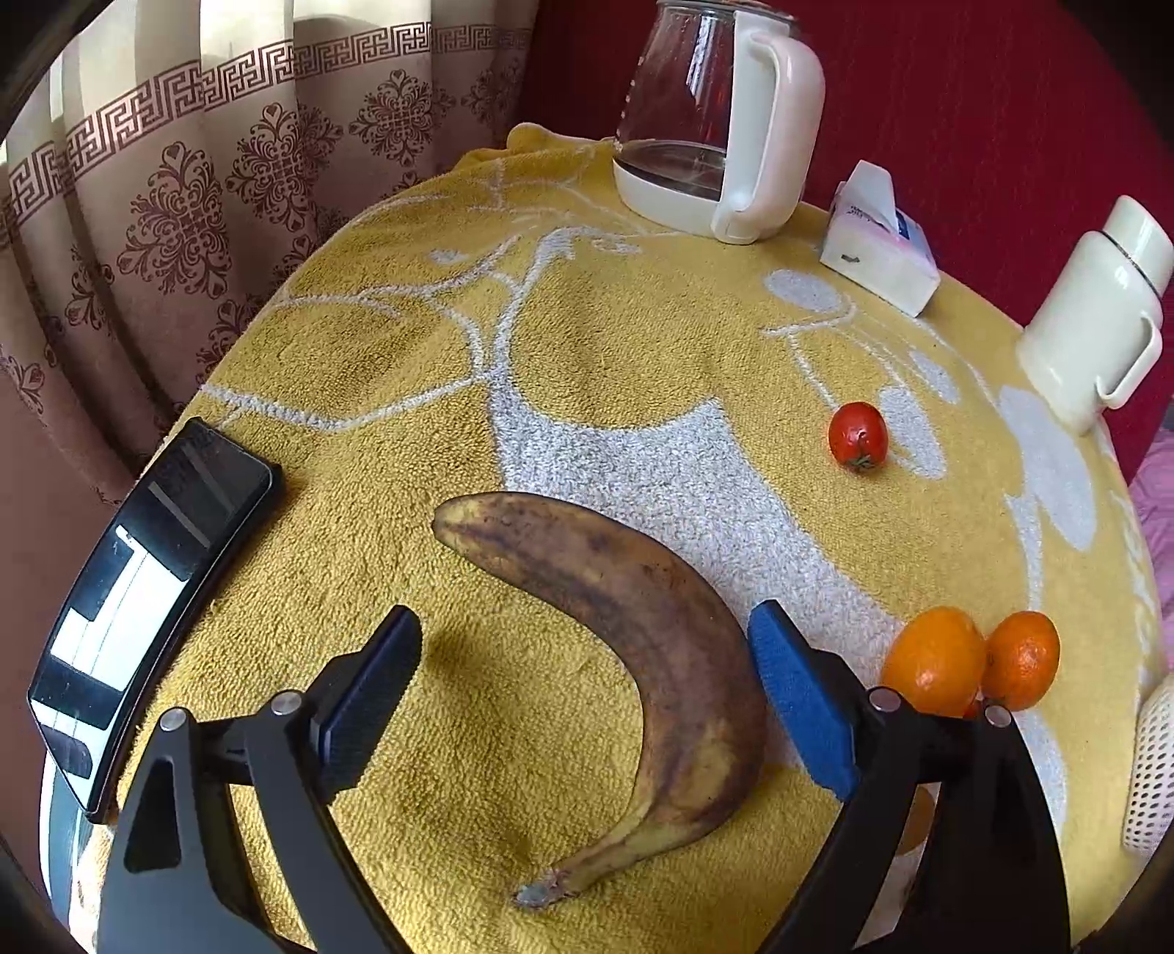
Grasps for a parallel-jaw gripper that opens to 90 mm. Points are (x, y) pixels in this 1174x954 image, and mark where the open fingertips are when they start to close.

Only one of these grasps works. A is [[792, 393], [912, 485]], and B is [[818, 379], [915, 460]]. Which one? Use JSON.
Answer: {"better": "A", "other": "misses"}

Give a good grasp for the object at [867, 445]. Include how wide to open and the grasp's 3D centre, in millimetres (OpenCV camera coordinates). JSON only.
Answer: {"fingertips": [[803, 403], [897, 492]], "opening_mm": 58, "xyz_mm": [116, -16, 169]}

